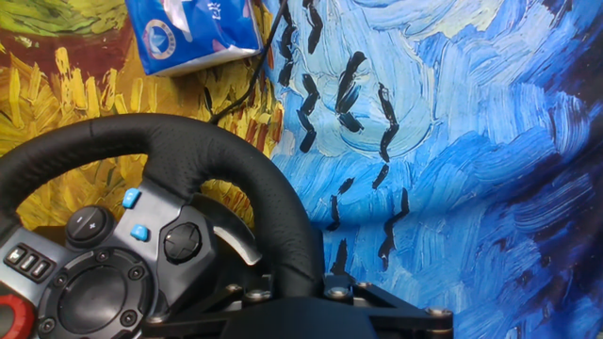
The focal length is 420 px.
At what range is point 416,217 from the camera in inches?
15.58

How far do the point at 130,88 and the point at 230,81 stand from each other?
0.311ft

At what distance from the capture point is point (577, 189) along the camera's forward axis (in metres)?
0.379

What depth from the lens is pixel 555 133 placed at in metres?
0.353

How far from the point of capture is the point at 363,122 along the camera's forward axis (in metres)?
0.380

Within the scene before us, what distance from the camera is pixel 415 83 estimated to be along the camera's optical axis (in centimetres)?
37.1

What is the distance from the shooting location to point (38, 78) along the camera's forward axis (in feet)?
1.322

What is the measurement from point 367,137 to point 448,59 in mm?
94

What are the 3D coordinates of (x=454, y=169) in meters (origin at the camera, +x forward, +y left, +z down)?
(0.376, -0.133, 0.003)

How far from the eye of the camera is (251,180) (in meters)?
0.265

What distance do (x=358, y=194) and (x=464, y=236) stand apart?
0.357 ft

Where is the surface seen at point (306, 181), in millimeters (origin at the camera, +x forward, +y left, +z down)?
(394, -2, 15)

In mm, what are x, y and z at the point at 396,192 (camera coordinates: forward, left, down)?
(387, -84, 24)

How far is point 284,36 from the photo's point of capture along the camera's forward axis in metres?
0.367

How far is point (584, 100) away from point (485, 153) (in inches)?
3.47

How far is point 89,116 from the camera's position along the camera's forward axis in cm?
40.4

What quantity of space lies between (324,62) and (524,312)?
0.301 metres

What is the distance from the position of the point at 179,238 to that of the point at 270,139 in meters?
0.151
